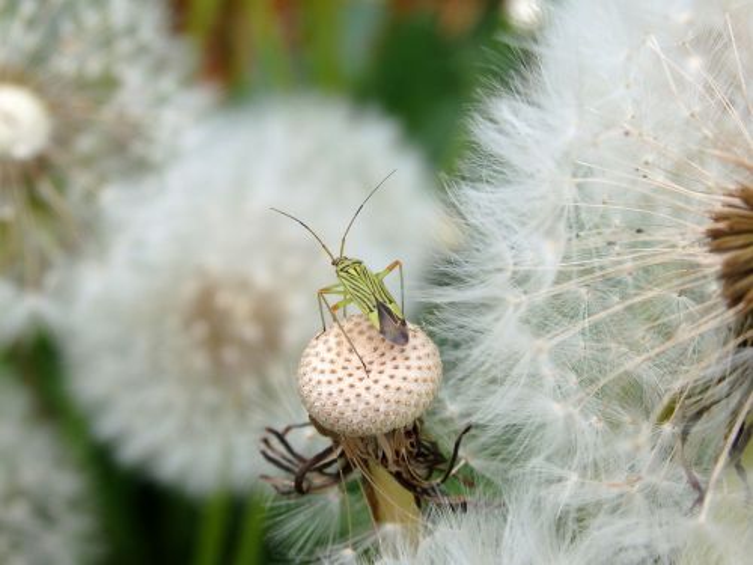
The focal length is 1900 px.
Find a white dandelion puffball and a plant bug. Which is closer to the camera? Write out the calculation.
White dandelion puffball: pixel (232, 282), depth ≈ 21.2 cm
Plant bug: pixel (362, 287), depth ≈ 14.4 cm
Comparison: 14.4 < 21.2
Answer: plant bug
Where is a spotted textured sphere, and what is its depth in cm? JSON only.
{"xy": [372, 387], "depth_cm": 13.4}
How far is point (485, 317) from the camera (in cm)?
14.4
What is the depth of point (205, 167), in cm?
21.8
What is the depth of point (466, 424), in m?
0.15
